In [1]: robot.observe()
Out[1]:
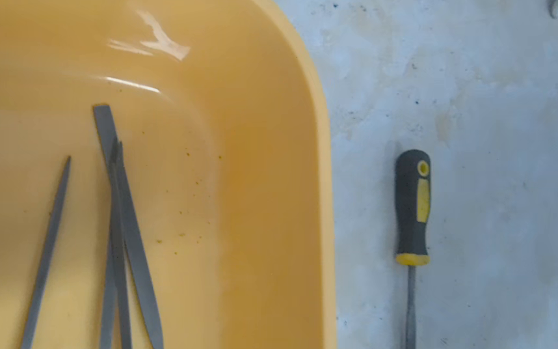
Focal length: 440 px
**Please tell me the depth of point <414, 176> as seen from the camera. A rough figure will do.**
0.27 m

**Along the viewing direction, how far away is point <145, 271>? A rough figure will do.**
0.17 m

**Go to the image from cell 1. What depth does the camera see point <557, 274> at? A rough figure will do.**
0.36 m

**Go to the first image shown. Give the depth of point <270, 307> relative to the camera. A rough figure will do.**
0.16 m

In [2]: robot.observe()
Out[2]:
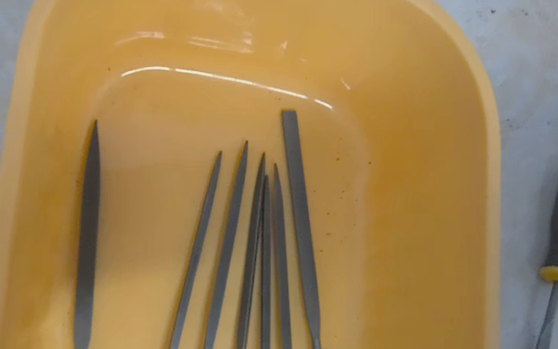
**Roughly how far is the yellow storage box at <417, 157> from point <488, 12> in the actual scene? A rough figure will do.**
0.12 m

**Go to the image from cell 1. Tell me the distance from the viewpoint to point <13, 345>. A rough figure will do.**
0.14 m

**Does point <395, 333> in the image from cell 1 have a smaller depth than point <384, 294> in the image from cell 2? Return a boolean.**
false

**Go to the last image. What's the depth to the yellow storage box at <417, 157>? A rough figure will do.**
0.20 m

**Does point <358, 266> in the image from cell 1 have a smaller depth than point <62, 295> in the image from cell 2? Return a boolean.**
false

